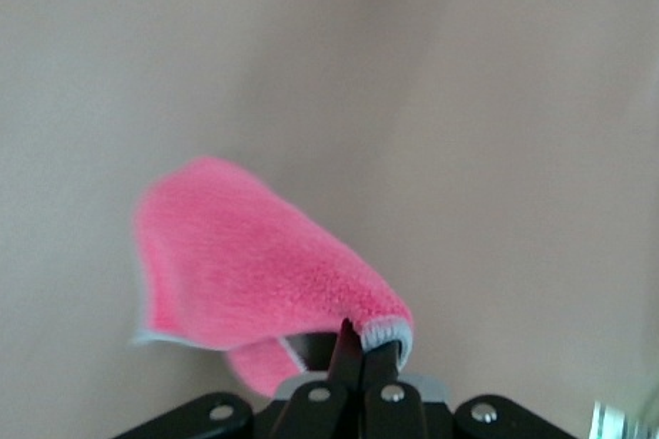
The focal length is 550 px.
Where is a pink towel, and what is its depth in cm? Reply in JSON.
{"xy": [246, 274], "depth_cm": 19.5}
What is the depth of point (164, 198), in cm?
25.2
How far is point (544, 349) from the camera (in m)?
0.566
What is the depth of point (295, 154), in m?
0.482
